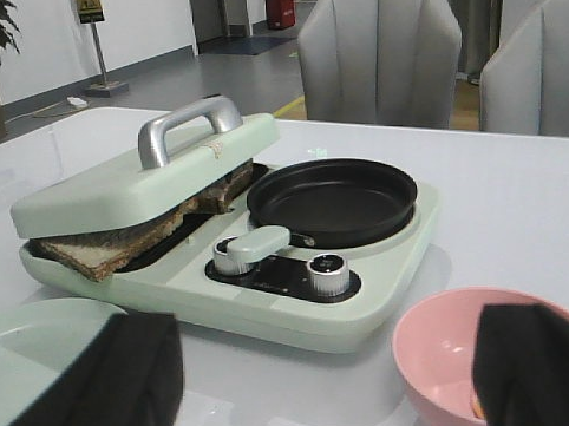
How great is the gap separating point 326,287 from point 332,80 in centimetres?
144.4

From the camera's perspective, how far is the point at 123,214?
1.535 feet

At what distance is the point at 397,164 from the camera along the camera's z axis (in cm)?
80.4

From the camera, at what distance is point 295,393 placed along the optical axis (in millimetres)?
433

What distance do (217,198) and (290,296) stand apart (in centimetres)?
17.1

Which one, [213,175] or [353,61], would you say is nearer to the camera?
[213,175]

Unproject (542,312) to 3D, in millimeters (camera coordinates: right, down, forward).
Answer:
(45, 17, 100)

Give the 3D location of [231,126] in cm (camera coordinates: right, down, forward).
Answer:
(-5.2, -8.6, 58.2)

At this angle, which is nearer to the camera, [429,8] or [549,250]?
[549,250]

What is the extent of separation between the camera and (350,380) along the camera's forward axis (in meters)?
0.439

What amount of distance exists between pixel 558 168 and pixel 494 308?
0.722m

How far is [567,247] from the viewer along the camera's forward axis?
0.575 metres

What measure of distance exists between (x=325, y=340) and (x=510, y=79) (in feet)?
3.219

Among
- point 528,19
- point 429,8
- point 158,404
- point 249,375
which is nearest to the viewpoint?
point 158,404

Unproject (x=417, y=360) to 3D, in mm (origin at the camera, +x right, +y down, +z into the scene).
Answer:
(91, 101, 400)

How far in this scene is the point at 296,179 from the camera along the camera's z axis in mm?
615

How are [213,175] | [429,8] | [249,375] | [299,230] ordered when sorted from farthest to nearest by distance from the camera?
[429,8]
[213,175]
[299,230]
[249,375]

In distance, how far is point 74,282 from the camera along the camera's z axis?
523 mm

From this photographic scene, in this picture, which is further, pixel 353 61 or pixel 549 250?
pixel 353 61

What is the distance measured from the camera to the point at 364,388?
1.410 ft

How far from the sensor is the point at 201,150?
535 millimetres

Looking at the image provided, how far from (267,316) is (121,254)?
0.143m

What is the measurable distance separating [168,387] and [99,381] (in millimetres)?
16
